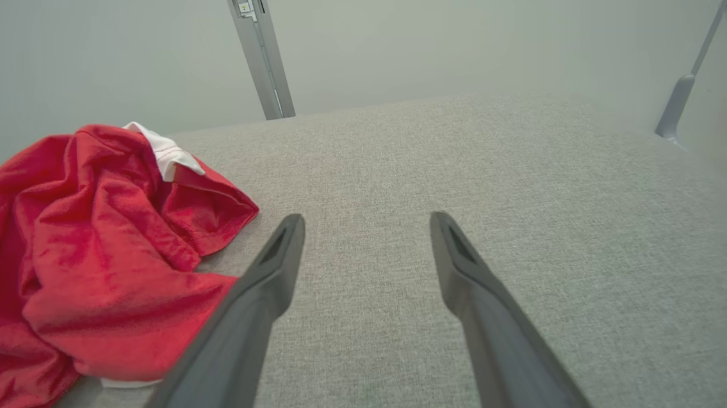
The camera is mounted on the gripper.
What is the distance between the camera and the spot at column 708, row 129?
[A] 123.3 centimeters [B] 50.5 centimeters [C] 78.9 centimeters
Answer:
[C]
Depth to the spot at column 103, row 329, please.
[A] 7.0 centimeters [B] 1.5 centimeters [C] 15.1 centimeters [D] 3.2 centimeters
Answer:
[C]
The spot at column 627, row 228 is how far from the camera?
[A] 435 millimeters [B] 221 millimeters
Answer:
[B]
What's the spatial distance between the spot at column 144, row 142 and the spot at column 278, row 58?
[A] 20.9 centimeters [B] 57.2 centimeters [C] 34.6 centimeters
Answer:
[B]
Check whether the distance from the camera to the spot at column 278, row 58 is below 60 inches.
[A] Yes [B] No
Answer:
[A]
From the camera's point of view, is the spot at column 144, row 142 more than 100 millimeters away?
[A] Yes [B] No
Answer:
[A]
